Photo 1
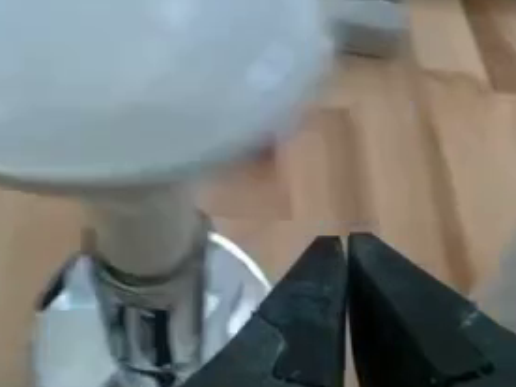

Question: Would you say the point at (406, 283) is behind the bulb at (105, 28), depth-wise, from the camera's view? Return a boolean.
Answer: False

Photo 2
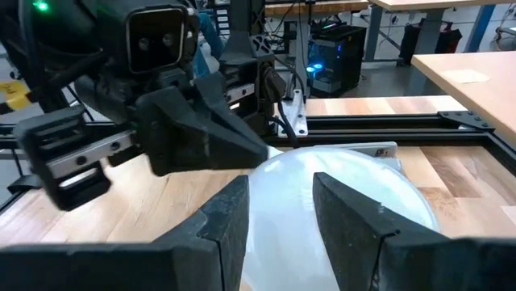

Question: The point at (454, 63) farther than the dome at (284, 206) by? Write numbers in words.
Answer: Fifty-seven centimetres

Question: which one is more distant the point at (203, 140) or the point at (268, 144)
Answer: The point at (268, 144)

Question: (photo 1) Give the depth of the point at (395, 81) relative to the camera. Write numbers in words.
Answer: Thirty-seven centimetres

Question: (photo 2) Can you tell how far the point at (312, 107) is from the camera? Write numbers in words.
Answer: Fifty-four centimetres

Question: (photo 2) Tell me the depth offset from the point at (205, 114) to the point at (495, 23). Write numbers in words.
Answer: Two hundred thirteen centimetres

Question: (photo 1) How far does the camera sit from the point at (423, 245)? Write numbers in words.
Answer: Thirty centimetres

